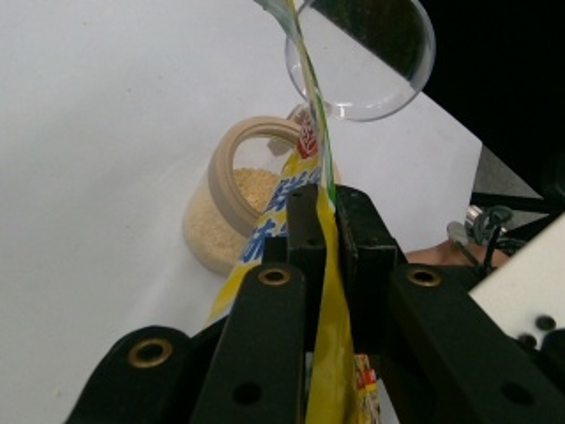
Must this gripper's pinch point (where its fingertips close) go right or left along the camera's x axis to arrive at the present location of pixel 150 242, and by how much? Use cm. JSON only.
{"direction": "left", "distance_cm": 10.3}

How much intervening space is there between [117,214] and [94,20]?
17.5 centimetres

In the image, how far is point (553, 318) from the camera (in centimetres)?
10.0

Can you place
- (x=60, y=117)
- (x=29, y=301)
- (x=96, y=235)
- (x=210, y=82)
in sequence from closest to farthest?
(x=29, y=301)
(x=96, y=235)
(x=60, y=117)
(x=210, y=82)

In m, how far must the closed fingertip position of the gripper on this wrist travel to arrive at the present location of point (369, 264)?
0.034

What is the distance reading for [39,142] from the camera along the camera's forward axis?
263 mm

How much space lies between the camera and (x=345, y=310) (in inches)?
3.28

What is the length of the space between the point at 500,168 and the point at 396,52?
1582 mm

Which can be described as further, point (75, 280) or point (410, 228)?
point (410, 228)

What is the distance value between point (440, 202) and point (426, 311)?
37.5cm

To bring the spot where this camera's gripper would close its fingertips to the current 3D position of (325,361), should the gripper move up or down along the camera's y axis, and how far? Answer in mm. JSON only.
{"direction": "down", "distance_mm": 28}

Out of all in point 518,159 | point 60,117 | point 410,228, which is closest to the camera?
point 60,117

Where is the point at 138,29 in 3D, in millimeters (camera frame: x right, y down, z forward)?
(-125, -160, 334)

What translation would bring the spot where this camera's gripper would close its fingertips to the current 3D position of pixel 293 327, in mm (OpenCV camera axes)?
(-9, 17, -50)

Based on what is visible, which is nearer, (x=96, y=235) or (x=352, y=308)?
(x=352, y=308)

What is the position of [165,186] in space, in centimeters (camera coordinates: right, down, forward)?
(-8.8, -1.9, 28.8)

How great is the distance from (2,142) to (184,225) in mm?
129

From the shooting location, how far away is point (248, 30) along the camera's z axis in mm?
389

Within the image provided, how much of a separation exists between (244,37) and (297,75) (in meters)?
0.193

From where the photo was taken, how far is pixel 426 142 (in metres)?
0.437

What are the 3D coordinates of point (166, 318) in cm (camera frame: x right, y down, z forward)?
(-7.6, 7.1, 25.3)

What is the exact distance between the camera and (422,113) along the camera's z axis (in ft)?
1.491

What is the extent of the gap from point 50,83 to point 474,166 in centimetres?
43.9

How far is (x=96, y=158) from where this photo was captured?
275 mm

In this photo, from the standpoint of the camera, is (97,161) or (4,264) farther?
(97,161)

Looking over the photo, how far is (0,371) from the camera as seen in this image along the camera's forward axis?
0.208m

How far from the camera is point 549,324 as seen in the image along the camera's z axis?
0.327 ft
